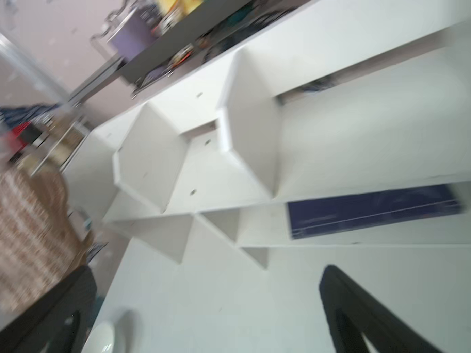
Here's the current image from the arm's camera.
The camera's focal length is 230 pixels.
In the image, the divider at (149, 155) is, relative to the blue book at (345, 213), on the left.
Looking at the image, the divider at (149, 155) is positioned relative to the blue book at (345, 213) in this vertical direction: up.
